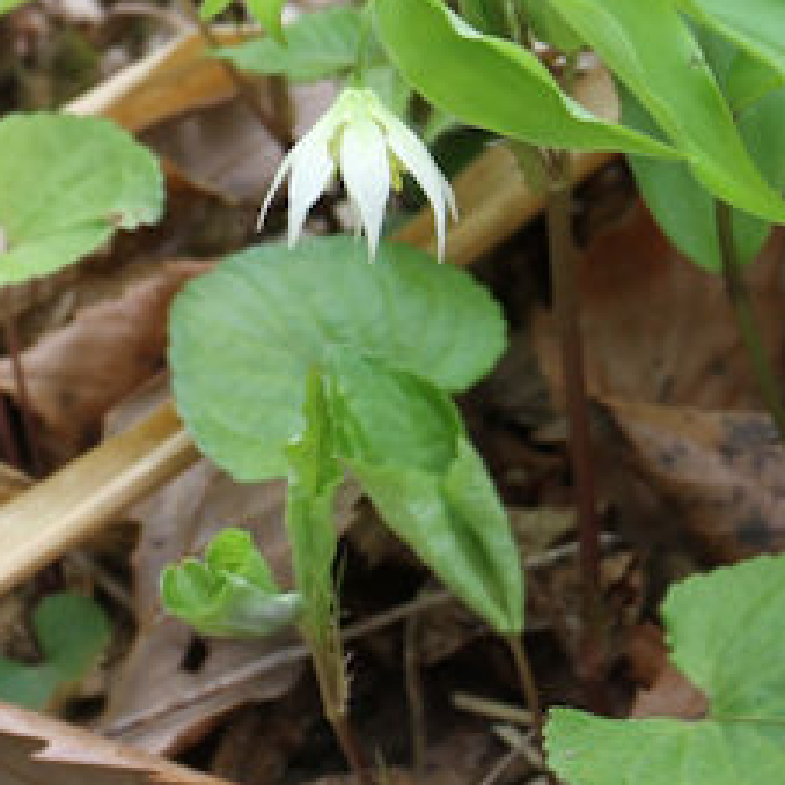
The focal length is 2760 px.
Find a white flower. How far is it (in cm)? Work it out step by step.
Pixel: (362, 168)
Endpoints: (286, 154), (449, 185)
Apparent size = √((449 − 286)² + (185 − 154)²) = 166 px
Actual size ≈ 2.1 cm
Distance from the camera = focal length × actual size ÷ apparent size = 2760 × 2.1 ÷ 166 = 34.9 cm
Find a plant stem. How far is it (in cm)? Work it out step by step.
Pixel: (574, 418)
Endpoints: (554, 154), (595, 696)
Apparent size = √((595 − 554)² + (696 − 154)²) = 544 px
Actual size ≈ 7.6 cm
Distance from the camera = focal length × actual size ÷ apparent size = 2760 × 7.6 ÷ 544 = 38.6 cm
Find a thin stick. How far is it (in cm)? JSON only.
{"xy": [765, 366], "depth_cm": 38.9}
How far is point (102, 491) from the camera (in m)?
0.41
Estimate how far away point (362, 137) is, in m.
0.34
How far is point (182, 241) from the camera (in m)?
0.47
